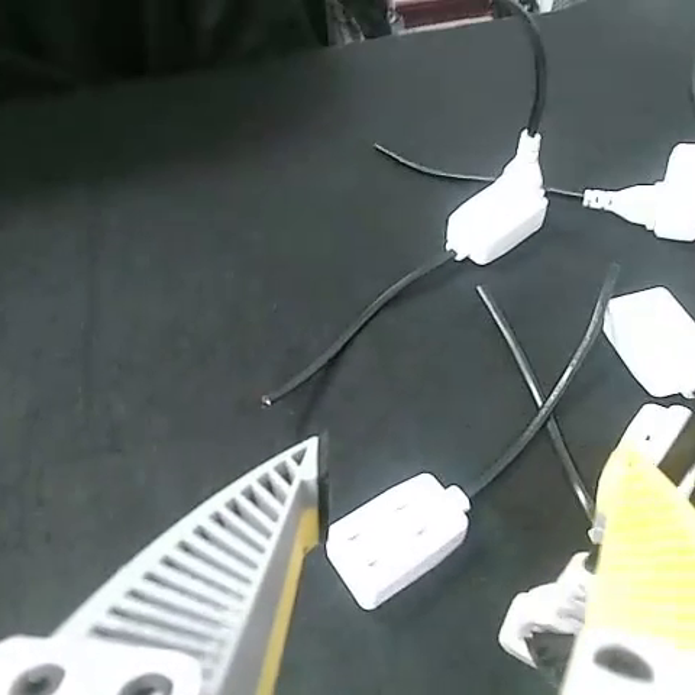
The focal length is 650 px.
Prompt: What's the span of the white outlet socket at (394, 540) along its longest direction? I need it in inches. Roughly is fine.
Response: 2 in

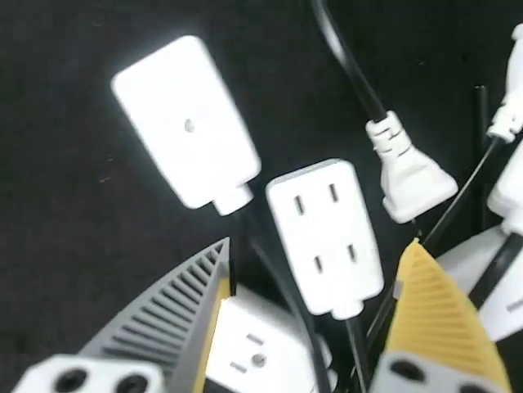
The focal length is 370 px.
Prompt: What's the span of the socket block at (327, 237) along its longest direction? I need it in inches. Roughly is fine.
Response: 2 in

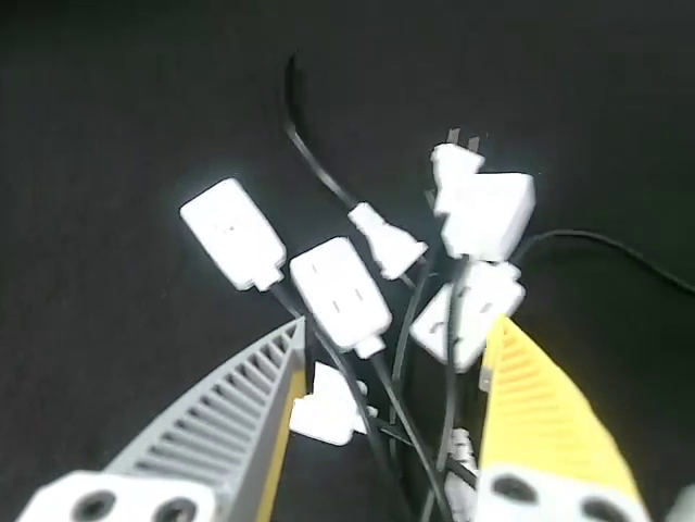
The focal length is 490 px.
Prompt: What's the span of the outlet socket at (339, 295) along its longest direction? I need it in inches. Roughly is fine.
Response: 2 in

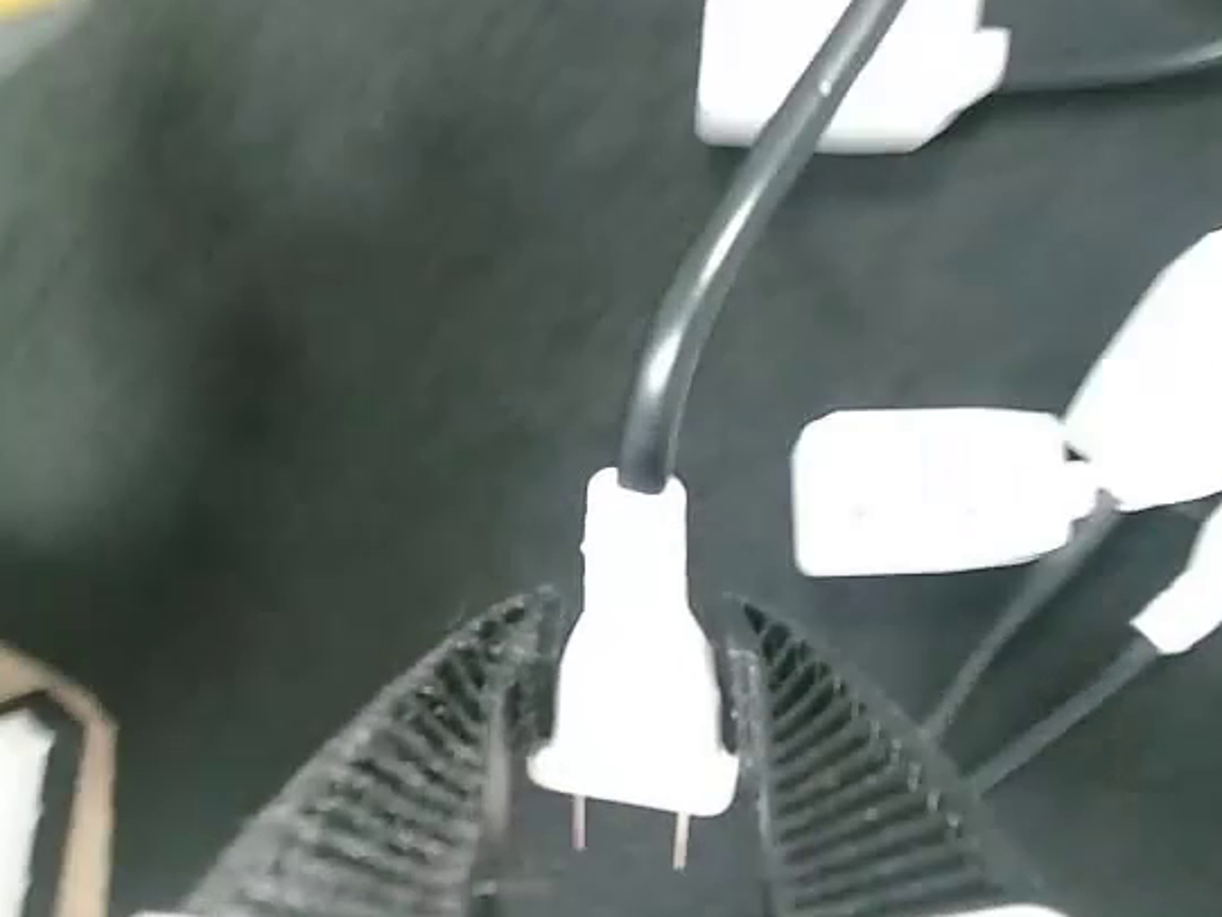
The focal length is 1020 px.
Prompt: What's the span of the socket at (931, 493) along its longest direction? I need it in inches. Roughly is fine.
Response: 2 in

